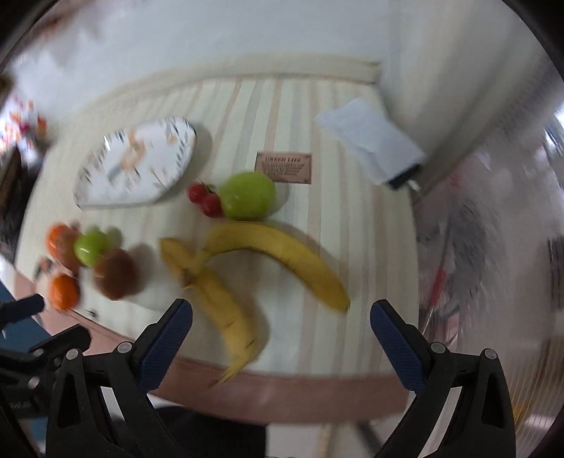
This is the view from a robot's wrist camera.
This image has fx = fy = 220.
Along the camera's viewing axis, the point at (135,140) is 12.0 in out.
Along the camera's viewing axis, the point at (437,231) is 15.5 in out.
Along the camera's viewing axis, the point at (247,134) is 11.7 in out.
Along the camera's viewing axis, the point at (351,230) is 9.9 in out.
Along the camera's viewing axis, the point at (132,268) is 9.0 in out.
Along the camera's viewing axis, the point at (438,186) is 13.8 in out.
